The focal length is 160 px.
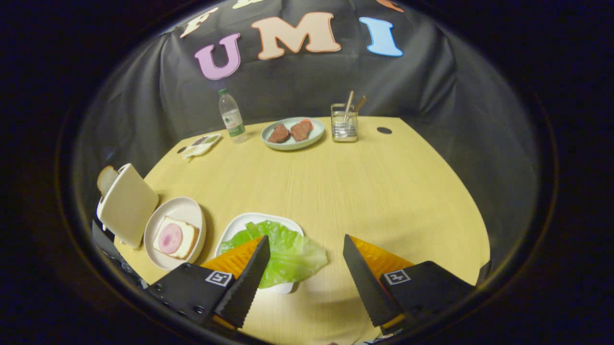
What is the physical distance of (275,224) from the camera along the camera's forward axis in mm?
244

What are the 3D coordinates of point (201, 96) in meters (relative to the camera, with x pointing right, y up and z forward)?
(-0.620, 0.537, 0.600)

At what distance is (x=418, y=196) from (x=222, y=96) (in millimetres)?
648

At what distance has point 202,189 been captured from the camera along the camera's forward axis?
1.147ft

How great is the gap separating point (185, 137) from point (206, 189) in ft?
2.48

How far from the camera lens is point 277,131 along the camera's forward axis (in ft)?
1.72

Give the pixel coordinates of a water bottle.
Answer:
[232, 117]

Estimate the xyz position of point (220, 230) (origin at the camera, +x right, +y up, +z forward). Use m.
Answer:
(-0.176, -0.116, 0.256)

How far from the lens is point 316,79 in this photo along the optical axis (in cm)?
58.2

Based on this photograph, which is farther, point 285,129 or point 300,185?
point 285,129

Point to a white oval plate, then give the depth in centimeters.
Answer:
(184,208), 28.3 centimeters

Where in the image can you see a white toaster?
(127, 206)

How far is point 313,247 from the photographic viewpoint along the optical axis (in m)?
0.22

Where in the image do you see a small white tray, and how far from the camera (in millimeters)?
[239,224], 259 millimeters

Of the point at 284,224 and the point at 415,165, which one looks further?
the point at 415,165

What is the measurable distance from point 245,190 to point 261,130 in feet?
1.29

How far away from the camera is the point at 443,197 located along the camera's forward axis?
26.4cm

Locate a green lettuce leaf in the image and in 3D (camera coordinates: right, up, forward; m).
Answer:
[288,252], at (-0.033, -0.124, 0.208)

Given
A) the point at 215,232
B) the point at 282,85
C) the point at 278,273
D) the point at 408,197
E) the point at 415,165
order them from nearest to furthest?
1. the point at 278,273
2. the point at 215,232
3. the point at 408,197
4. the point at 415,165
5. the point at 282,85

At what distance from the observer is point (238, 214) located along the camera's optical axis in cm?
28.7

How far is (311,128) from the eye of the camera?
0.54 m

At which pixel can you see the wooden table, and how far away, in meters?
(374,191), 0.305 meters

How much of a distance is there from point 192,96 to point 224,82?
0.796ft
